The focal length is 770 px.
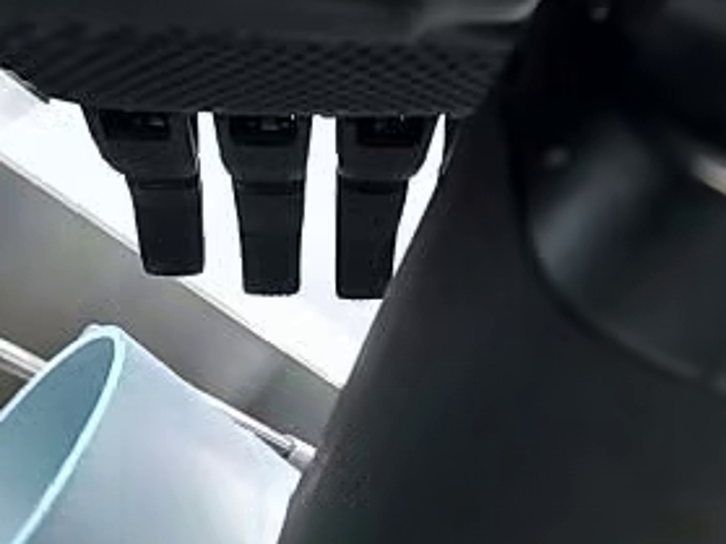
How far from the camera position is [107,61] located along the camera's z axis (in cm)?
7.6

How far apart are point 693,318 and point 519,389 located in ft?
0.038

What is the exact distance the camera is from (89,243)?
0.342 metres

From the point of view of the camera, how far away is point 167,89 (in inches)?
3.20

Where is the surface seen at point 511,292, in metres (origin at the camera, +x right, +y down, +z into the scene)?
(0.010, 0.001, 0.052)

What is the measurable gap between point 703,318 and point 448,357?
1.7cm

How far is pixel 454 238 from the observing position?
0.182 feet

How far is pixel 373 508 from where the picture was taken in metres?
0.061

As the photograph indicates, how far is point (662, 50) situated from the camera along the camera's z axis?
0.155 feet

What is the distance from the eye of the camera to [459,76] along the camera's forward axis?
2.71 inches

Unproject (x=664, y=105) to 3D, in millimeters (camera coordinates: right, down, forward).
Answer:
(18, -10, 48)

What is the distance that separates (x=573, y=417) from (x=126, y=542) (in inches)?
4.28

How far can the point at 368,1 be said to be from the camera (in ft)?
0.168

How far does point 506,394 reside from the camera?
0.174ft

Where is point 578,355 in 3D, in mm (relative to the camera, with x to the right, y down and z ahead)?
(14, 5, 50)

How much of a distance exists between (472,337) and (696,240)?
0.015m

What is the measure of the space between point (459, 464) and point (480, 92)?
0.112 feet
